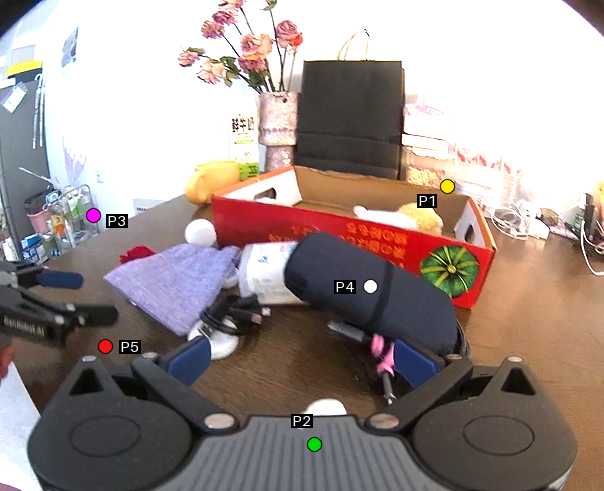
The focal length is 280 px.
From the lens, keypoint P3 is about fifty-eight inches away.
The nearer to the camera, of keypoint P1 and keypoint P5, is keypoint P5.
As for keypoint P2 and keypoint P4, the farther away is keypoint P4.
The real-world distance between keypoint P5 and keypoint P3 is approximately seventy-two inches.
